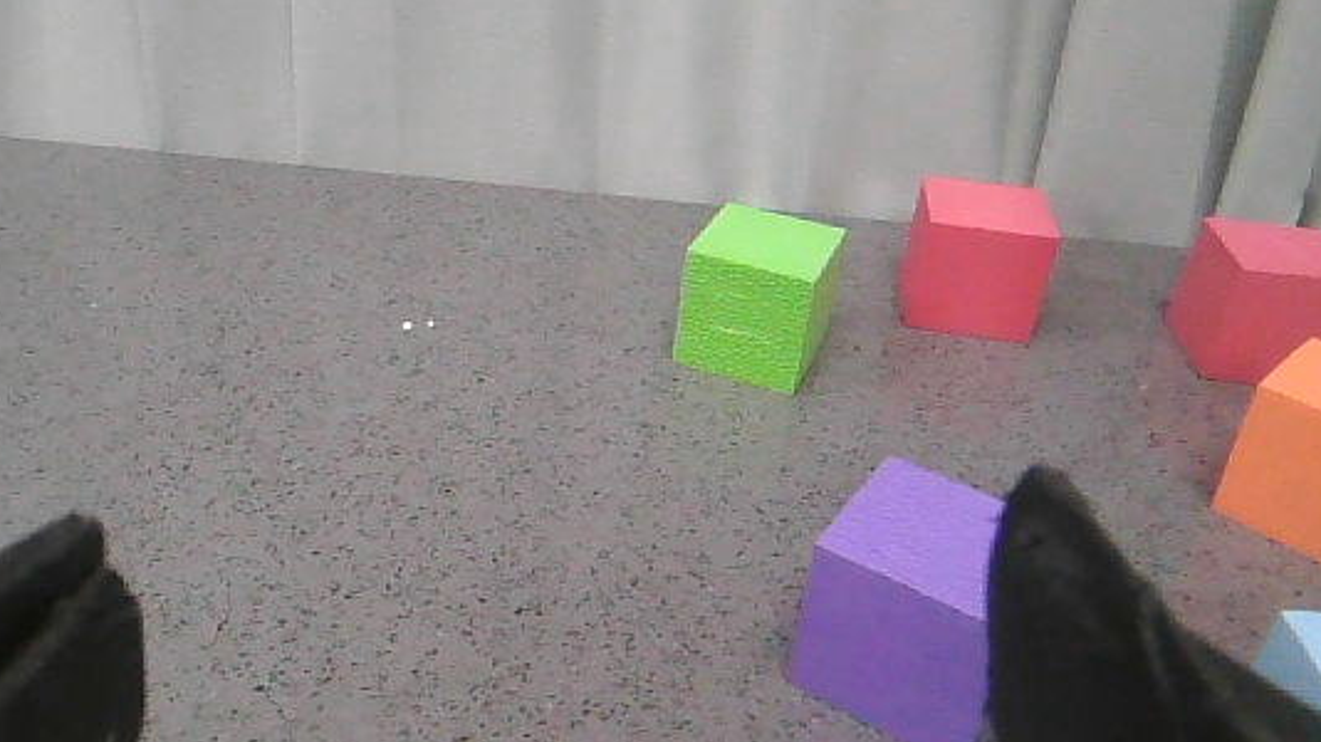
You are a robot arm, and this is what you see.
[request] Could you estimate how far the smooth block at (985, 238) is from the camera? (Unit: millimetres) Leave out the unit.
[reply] 588
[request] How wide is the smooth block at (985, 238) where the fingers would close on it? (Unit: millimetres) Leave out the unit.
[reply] 67
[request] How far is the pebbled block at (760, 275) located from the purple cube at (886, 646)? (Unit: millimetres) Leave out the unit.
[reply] 205
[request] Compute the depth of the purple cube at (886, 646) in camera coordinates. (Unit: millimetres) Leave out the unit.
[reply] 372
